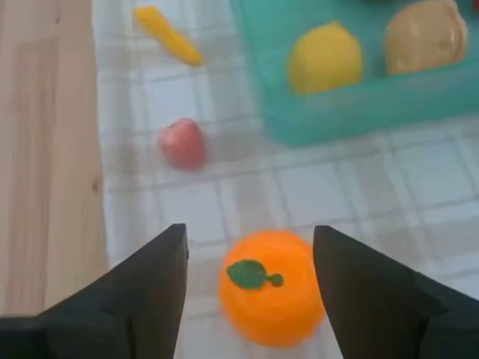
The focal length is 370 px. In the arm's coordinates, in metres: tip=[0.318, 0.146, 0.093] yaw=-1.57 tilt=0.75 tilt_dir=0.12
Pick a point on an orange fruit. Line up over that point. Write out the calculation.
Orange fruit: at (271, 303)
Where the gripper would land: (258, 273)
Offset right in the picture ≈ 0.005 m
Offset up in the picture ≈ -0.012 m
Picture right, in the arm's axes = (cos(yaw), sin(yaw)) = (cos(-1.57), sin(-1.57)) = (0.001, -1.000)
Picture up, in the arm's axes = (-sin(yaw), cos(yaw)) = (1.000, 0.001)
Move = offset right × picture right + offset up × picture up = 0.005 × (0.001, -1.000) + (-0.012) × (1.000, 0.001) = (-0.012, -0.005) m
Goal = tip + move = (0.318, 0.146) + (-0.012, -0.005) = (0.306, 0.141) m
Distance to move = √((-0.012)² + (-0.005)²) = 0.013 m
Lined up already (within 0.02 m)? 0.013 < 0.02, so yes
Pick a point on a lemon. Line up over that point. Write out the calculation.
Lemon: at (327, 55)
Where the gripper would land: (258, 273)
Offset right in the picture ≈ 0.041 m
Offset up in the picture ≈ 0.117 m
Picture right, in the arm's axes = (cos(yaw), sin(yaw)) = (cos(-1.57), sin(-1.57)) = (0.001, -1.000)
Picture up, in the arm's axes = (-sin(yaw), cos(yaw)) = (1.000, 0.001)
Move = offset right × picture right + offset up × picture up = 0.041 × (0.001, -1.000) + 0.117 × (1.000, 0.001) = (0.117, -0.041) m
Goal = tip + move = (0.318, 0.146) + (0.117, -0.041) = (0.435, 0.105) m
Distance to move = √(0.117² + (-0.041)²) = 0.124 m
Lined up already (within 0.02 m)? 0.124 ≥ 0.02, so no
